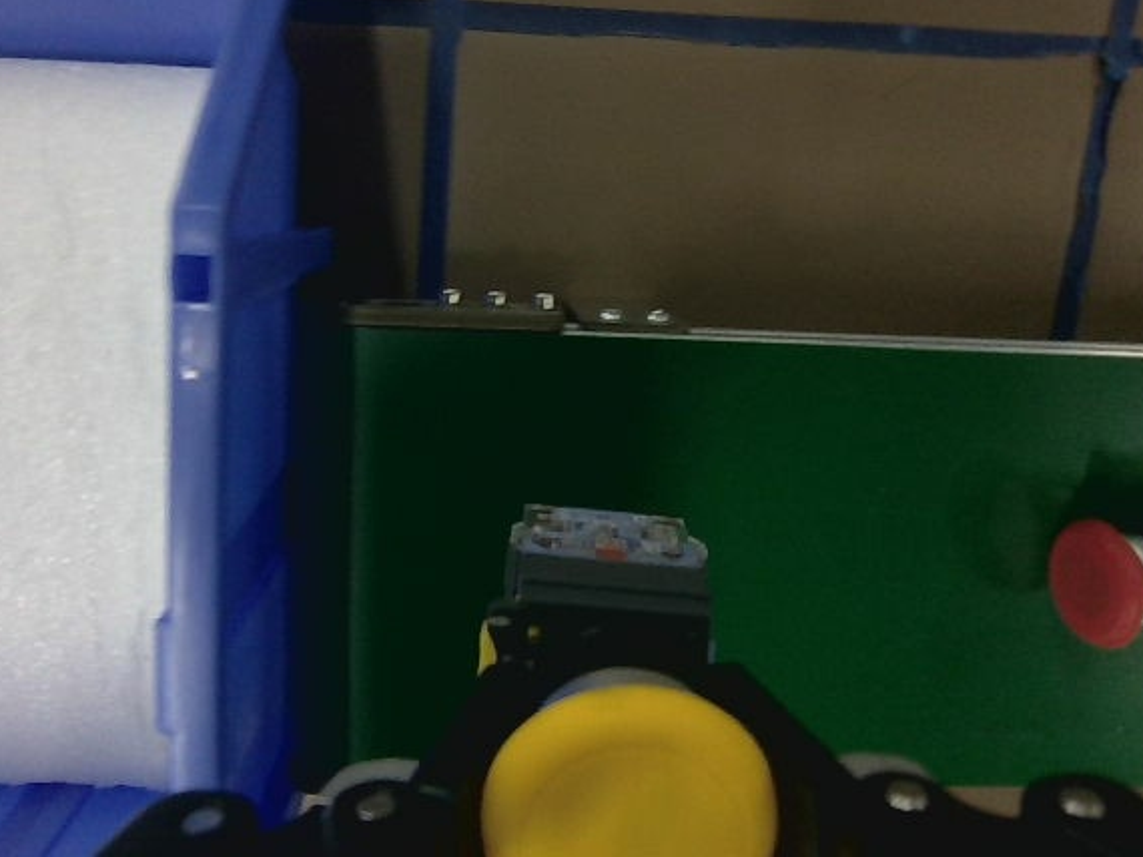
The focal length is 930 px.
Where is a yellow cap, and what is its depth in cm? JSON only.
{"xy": [636, 767], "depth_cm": 11.9}
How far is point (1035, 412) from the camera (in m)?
0.29
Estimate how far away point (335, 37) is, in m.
0.33
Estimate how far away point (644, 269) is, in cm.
34.7
